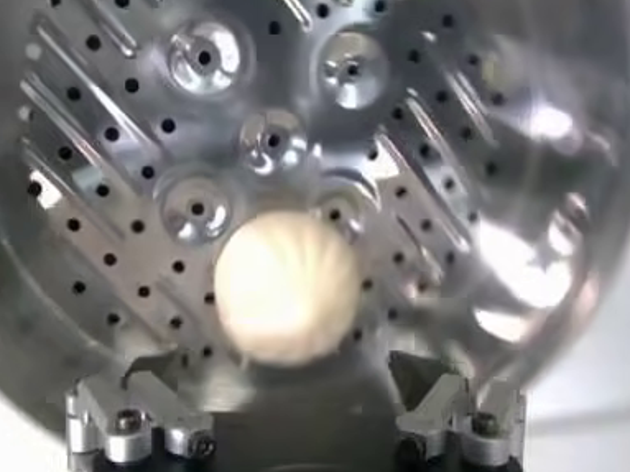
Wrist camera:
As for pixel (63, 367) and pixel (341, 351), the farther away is pixel (341, 351).
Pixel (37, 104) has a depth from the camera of 24.0 centimetres.
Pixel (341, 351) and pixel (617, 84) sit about 18.7 centimetres from each other.
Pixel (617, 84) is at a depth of 24.4 centimetres.
